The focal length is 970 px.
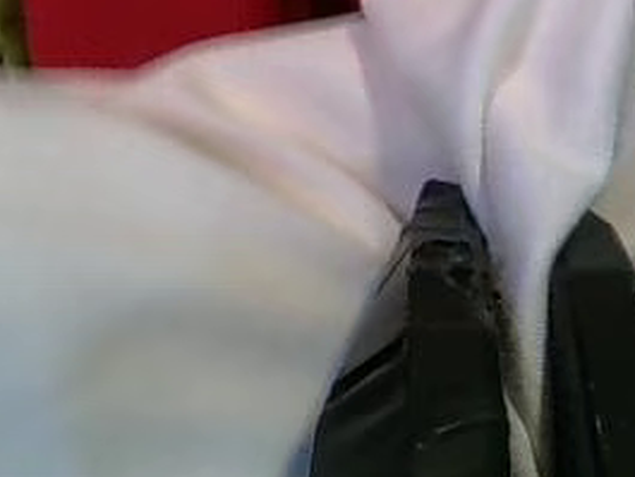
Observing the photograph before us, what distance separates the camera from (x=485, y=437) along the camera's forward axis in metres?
0.071

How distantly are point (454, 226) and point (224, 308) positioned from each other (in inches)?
0.93

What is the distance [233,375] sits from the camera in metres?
0.093

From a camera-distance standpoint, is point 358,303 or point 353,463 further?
point 358,303

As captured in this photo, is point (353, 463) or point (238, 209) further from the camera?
point (238, 209)

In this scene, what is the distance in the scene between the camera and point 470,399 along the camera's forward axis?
0.074m

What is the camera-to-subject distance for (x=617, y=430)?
7.4 centimetres

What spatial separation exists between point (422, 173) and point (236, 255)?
0.075 feet

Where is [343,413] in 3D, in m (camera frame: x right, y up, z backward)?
(0.002, -0.013, -0.079)

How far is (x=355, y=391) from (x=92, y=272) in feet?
0.093

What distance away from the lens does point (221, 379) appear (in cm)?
9.3

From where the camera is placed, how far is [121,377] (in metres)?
0.089

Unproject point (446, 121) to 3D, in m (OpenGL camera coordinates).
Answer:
(0.014, 0.013, -0.103)

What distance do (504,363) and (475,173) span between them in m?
0.022

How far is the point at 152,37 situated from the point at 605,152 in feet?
0.191

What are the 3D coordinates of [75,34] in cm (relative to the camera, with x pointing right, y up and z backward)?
(-3.0, 2.5, -12.1)

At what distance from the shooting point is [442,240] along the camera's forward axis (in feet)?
0.298

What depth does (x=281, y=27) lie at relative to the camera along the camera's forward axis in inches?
5.04

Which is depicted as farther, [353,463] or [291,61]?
[291,61]

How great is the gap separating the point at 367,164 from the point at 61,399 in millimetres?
45

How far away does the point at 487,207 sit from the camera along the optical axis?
0.095 m
